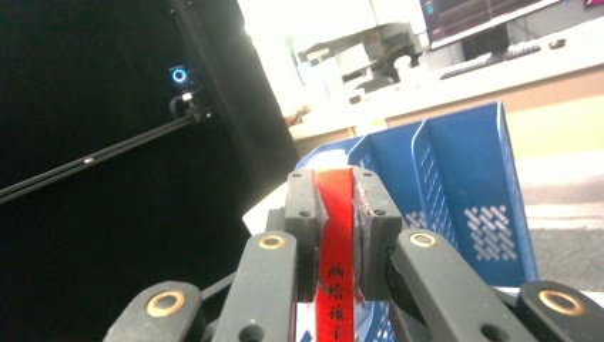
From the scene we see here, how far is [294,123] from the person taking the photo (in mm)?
2134

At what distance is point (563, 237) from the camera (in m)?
1.34

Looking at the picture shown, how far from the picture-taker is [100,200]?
1.19 meters

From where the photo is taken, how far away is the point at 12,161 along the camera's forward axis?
1010 millimetres

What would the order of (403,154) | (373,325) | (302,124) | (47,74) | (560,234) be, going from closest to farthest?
(373,325) → (403,154) → (47,74) → (560,234) → (302,124)

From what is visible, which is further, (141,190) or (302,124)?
(302,124)

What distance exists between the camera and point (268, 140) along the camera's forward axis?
1653mm

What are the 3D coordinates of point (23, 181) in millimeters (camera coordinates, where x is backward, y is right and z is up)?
(-1021, -925, -32)

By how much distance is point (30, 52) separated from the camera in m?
1.08

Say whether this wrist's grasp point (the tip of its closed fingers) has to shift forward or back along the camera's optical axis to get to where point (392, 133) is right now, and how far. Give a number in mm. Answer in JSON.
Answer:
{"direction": "forward", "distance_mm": 313}

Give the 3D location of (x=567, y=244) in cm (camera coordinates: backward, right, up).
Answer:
(-129.5, 112.1, -30.5)

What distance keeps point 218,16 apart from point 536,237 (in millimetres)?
1799

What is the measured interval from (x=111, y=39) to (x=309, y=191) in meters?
1.53

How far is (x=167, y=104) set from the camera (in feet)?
4.74

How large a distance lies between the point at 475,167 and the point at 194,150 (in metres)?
1.35

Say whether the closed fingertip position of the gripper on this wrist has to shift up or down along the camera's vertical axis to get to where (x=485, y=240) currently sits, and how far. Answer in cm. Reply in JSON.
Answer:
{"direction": "down", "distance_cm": 8.7}

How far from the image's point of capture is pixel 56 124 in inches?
43.75

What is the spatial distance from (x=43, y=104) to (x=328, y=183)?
4.511 feet

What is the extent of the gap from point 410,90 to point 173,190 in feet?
4.31

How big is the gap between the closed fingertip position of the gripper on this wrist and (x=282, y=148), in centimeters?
155.1

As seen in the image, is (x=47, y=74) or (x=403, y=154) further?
(x=47, y=74)

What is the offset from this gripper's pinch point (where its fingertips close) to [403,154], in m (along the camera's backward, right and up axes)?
(-0.316, 0.132, 0.031)

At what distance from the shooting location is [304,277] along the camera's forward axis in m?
0.08

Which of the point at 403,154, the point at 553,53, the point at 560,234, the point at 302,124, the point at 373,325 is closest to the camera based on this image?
the point at 373,325

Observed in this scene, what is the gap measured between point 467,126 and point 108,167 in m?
1.28

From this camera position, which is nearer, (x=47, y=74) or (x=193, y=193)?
(x=47, y=74)

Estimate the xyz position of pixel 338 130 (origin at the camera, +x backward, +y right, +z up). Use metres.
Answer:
(-1.789, 0.210, 0.240)
